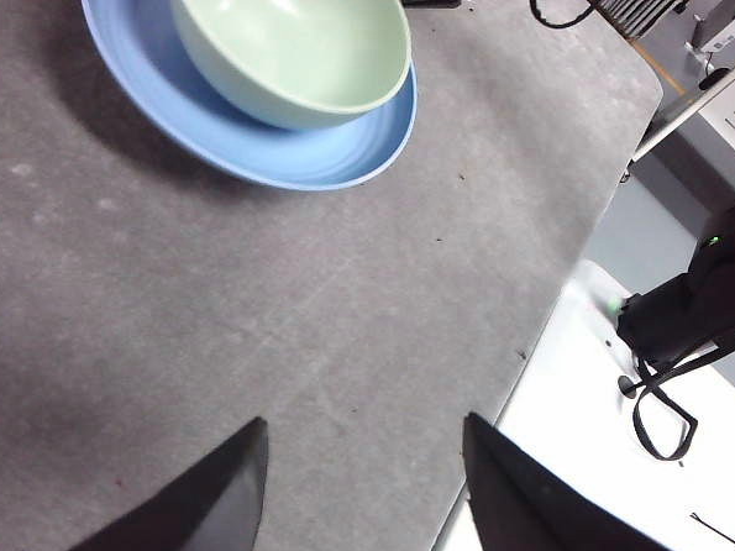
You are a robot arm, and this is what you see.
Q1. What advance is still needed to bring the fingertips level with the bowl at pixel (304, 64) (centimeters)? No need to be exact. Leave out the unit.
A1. 32

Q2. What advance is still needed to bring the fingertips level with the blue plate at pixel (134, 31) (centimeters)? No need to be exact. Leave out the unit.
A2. 28

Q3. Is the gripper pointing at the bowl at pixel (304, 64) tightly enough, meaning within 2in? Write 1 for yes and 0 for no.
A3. 0

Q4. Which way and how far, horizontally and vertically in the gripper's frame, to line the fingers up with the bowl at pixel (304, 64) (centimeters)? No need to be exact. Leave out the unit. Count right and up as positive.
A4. [-4, 9]

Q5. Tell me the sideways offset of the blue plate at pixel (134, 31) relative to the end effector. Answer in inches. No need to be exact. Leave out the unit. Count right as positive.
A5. -6

